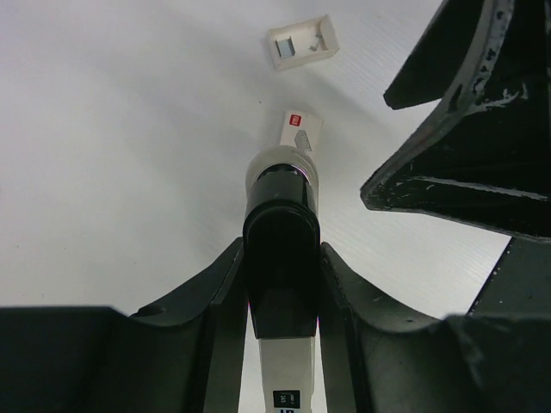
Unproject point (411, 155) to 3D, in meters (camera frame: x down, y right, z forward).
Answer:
(-0.020, 0.050, 0.128)

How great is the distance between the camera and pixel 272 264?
11.9 centimetres

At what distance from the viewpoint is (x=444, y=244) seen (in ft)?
0.993

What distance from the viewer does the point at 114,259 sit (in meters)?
0.262

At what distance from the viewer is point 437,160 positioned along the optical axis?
4.97 inches

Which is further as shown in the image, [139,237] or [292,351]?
[139,237]

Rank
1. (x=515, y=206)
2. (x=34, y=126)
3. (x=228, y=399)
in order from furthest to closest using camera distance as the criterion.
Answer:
1. (x=34, y=126)
2. (x=515, y=206)
3. (x=228, y=399)

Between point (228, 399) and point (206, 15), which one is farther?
point (206, 15)

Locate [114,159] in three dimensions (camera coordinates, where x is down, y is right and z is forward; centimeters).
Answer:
(-3.7, -13.0, 26.2)

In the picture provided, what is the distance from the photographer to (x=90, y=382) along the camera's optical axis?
35 mm

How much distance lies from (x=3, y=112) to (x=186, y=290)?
261 mm

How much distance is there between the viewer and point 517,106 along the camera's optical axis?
0.096 m

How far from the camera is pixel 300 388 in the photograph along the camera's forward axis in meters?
0.154

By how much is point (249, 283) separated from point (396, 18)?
0.284 metres

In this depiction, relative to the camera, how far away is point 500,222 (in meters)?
0.128

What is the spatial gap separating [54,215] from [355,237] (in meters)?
0.241

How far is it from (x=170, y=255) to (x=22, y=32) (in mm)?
203

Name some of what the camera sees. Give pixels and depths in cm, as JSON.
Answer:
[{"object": "stapler", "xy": [279, 215], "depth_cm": 11.2}]
